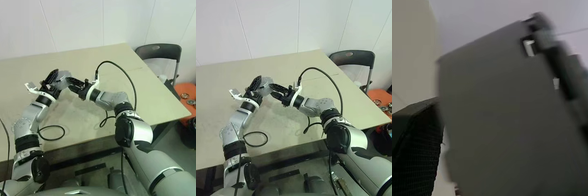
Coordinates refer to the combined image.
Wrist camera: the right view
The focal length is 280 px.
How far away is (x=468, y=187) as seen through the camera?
0.213 ft

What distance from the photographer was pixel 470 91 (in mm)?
82

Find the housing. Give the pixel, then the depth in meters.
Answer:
(527, 143), 0.068 meters

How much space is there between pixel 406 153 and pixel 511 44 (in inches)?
1.70

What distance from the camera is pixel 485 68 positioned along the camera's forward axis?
0.278 ft

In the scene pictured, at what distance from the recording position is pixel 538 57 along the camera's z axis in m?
0.081

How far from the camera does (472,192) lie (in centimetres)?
6.5

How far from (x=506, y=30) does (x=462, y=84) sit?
24 mm

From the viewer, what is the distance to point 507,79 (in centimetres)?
8.0

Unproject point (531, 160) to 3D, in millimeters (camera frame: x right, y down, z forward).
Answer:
(10, 15, 67)

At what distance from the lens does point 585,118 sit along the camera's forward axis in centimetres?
7.1

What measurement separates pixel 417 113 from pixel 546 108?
36 millimetres

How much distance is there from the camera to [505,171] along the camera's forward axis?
6.7 centimetres

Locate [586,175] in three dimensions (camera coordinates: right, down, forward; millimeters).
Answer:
(22, 18, 63)
